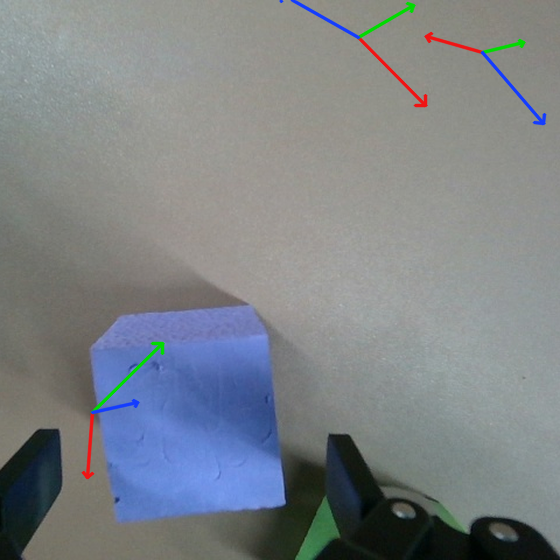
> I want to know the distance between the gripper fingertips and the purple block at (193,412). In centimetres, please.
2.8 cm.
